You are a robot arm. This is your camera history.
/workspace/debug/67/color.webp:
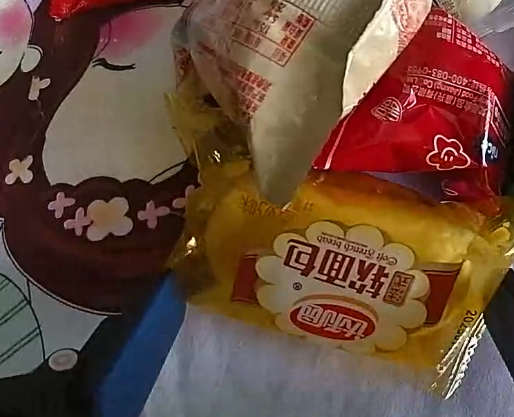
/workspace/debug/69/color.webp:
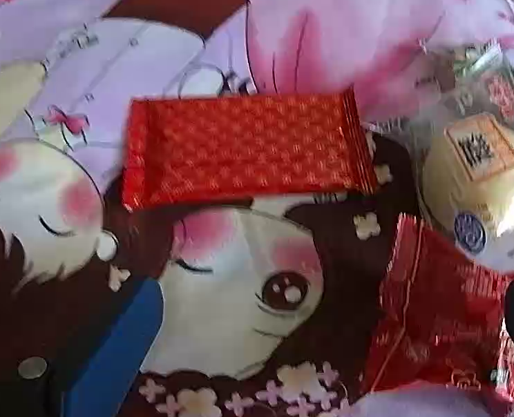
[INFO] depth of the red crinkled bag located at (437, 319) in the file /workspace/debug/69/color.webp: 0.14 m
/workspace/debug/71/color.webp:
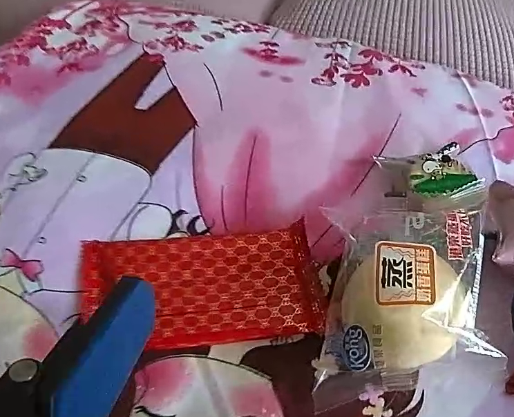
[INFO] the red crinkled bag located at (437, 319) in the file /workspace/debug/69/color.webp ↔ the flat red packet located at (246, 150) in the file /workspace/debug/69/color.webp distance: 0.12 m
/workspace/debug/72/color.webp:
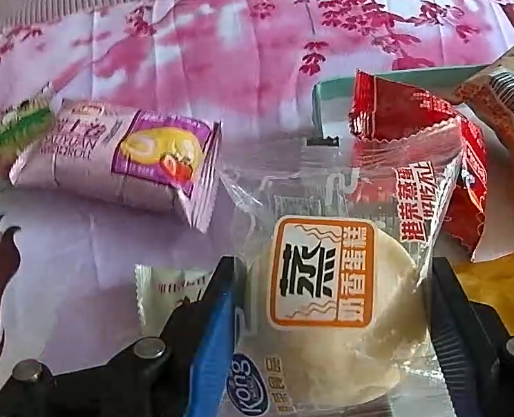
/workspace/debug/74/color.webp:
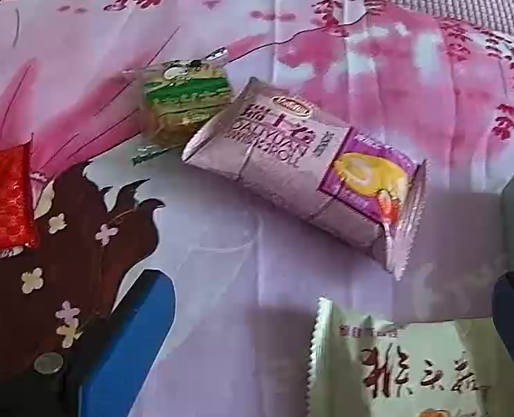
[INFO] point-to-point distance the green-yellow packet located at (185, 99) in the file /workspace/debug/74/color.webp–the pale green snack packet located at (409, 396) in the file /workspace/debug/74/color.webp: 0.17 m
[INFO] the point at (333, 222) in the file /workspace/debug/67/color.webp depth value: 0.10 m
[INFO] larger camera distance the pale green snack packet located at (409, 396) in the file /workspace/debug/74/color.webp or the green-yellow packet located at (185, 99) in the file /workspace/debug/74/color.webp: the green-yellow packet
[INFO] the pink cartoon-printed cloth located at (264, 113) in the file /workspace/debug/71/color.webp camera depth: 0.28 m
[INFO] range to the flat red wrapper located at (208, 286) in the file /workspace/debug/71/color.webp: 0.20 m
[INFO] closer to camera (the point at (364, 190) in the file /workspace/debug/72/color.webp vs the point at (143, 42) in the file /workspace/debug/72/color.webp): the point at (364, 190) in the file /workspace/debug/72/color.webp
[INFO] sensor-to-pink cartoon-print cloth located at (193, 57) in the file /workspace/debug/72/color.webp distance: 0.27 m
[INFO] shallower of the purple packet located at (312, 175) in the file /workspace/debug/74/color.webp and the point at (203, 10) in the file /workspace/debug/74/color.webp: the purple packet located at (312, 175) in the file /workspace/debug/74/color.webp
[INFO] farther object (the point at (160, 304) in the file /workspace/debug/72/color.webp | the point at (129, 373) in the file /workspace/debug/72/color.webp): the point at (160, 304) in the file /workspace/debug/72/color.webp
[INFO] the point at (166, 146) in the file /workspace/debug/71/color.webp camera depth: 0.26 m
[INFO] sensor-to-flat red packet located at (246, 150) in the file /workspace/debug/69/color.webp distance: 0.20 m
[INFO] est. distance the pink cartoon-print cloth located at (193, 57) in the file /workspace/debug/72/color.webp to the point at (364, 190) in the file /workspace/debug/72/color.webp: 0.20 m
